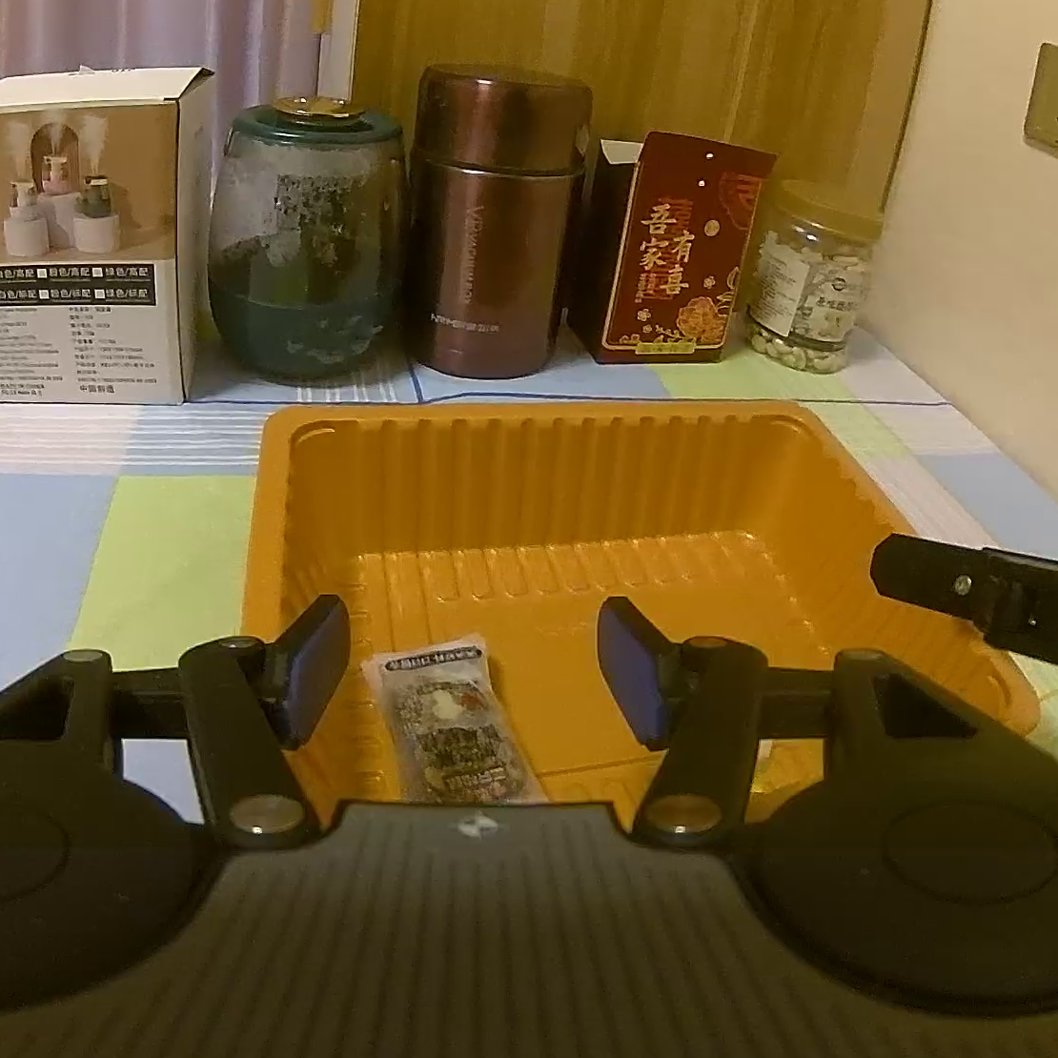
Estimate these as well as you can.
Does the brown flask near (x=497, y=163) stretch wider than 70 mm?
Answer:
yes
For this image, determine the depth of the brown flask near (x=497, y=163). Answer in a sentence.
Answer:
In camera coordinates, the brown flask near (x=497, y=163) has a depth of 0.397 m.
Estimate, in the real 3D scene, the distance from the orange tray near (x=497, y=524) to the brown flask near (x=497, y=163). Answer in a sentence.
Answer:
The distance from the orange tray near (x=497, y=524) to the brown flask near (x=497, y=163) is 0.212 m.
